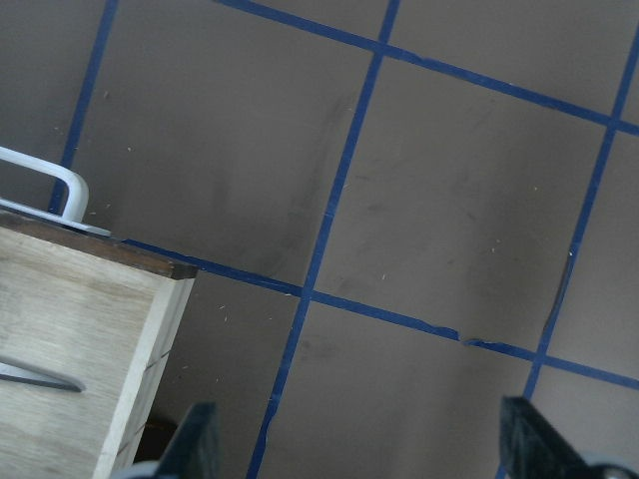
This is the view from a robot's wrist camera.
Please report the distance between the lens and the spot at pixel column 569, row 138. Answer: 17.5 inches
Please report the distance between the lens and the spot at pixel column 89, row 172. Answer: 16.7 inches
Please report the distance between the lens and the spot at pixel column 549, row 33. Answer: 17.1 inches
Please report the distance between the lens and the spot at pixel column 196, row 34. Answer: 16.5 inches
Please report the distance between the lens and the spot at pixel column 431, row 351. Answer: 17.8 inches
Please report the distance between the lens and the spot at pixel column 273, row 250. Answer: 17.2 inches
